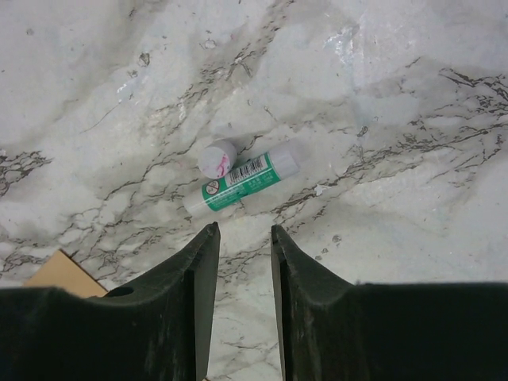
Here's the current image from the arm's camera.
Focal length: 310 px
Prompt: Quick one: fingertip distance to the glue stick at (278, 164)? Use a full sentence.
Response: The straight-line distance between the gripper tips and the glue stick at (278, 164) is 2.0 inches.

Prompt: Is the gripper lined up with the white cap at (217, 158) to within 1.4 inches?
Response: yep

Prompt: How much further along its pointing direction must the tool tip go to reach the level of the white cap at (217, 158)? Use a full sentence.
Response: In the gripper's forward direction, the gap from the tips to the white cap at (217, 158) measures 2.0 inches.

